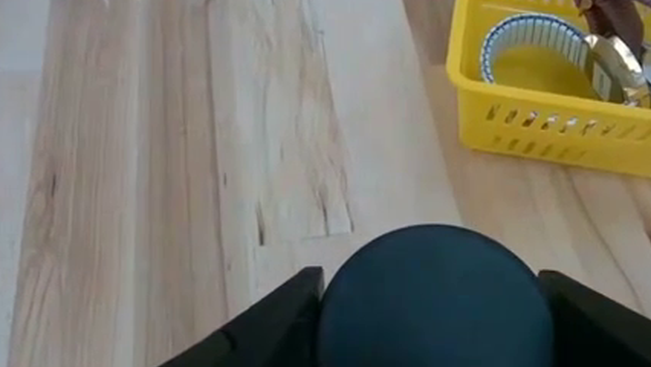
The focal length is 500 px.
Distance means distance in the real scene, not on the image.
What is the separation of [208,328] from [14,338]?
7.0 cm

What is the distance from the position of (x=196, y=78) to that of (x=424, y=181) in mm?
117

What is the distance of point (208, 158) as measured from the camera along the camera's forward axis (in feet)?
0.731

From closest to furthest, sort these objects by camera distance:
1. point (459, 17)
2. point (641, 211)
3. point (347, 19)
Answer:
point (459, 17) → point (641, 211) → point (347, 19)

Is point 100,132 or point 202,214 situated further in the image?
point 100,132

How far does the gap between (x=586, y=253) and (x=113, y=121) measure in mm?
211

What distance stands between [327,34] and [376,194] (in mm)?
91

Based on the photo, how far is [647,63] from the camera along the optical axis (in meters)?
0.218

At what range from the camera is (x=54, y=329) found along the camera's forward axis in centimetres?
19.3

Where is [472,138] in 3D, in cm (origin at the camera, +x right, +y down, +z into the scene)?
(6.2, -1.9, 20.3)

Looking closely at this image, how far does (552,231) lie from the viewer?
197mm

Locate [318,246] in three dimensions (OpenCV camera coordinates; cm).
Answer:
(-0.2, 2.6, 20.1)

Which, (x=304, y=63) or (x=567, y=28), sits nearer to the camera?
(x=567, y=28)

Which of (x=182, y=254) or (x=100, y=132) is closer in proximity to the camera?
(x=182, y=254)

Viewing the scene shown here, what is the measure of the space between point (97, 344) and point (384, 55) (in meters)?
0.173

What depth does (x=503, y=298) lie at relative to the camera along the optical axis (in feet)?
0.274

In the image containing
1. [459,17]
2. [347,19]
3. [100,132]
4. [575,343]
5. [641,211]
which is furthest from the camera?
[347,19]

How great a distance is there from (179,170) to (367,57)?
0.102 meters

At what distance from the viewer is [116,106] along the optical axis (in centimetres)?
23.8

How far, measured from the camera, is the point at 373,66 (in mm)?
241

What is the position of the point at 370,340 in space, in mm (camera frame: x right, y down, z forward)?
(8, 27, 84)

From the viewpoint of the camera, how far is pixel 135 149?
227 millimetres

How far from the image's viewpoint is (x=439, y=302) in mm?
85
